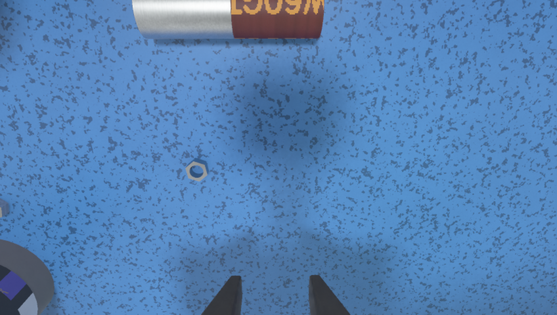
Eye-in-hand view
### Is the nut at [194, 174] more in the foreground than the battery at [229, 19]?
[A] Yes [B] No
[B] No

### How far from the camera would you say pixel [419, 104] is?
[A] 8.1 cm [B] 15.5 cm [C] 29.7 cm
[B] 15.5 cm

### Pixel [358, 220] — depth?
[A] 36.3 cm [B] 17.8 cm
[B] 17.8 cm

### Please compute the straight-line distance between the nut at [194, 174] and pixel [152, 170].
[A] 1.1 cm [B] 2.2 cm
[B] 2.2 cm

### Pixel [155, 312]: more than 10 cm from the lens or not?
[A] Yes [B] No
[A] Yes

